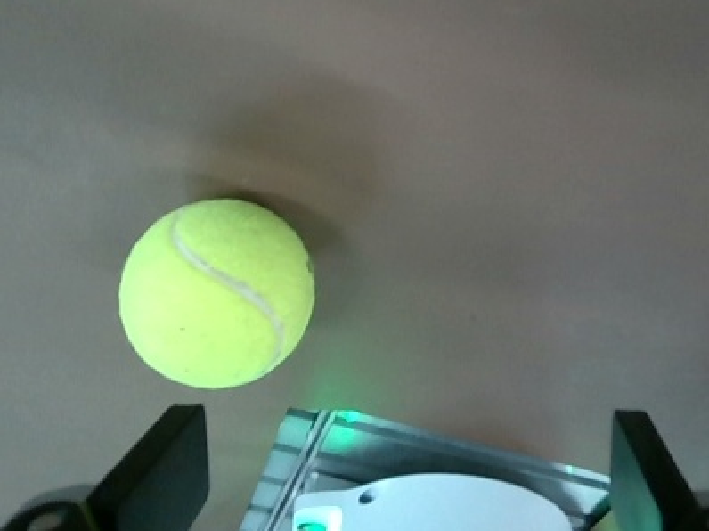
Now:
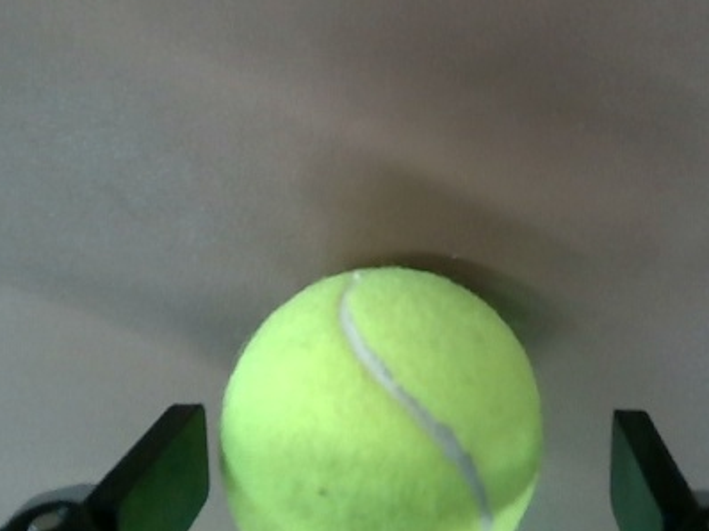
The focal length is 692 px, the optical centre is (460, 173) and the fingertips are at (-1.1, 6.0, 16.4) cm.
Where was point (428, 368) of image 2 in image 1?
[226, 255]
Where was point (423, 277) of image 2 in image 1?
[221, 203]
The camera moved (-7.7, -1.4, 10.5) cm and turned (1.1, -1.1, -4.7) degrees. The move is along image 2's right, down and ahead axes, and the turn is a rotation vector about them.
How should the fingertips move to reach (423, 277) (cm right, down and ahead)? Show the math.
In image 1: (221, 203)
Lens distortion: small
Without the rotation = (221, 203) rotated by (-1.1, 1.1, 4.7) degrees = (233, 197)
Parallax in x = 233 - 423 = -190 px
Pixels from centre = 233 - 460 = -227 px
Depth = (focal length × move right - pixels from centre × move ahead) / parallax = (692 × (-7.7) - (-227) × 10.5) / (-190) = (-5328.4 - (-2383.5)) / (-190) = -2944.9 / (-190) = 15.5 cm
Right of the camera = (x - centre x) × depth / focal length = (423 - 460) × 15.5 / 692 = -0.8 cm
Down from the camera = (y - centre y) × depth / focal length = (277 - 173) × 15.5 / 692 = 2.3 cm
From the fingertips = (right, down, depth) - fingertips = (-0.8, 2.3, 15.5) - (-1.1, 6.0, 16.4) = (0.3, -3.7, -0.9) cm
Would the fingertips close on that exact spot? no
